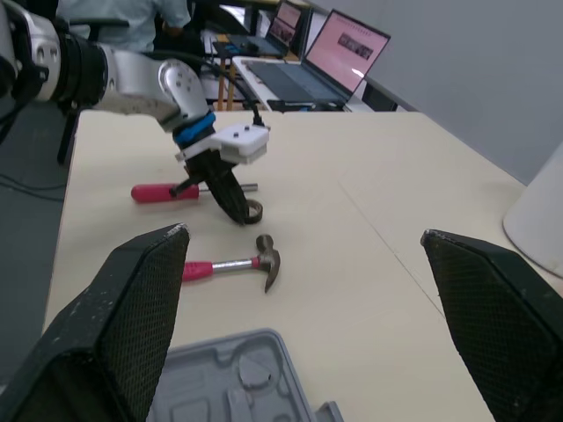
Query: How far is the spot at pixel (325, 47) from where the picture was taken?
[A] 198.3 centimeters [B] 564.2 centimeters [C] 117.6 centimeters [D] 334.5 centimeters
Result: C
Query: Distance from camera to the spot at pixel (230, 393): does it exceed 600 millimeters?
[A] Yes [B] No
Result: B
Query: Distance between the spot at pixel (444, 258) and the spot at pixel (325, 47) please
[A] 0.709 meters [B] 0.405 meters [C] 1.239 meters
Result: C
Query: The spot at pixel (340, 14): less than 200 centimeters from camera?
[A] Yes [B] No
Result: A
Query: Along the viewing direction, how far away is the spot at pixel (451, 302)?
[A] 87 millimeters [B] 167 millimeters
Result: A
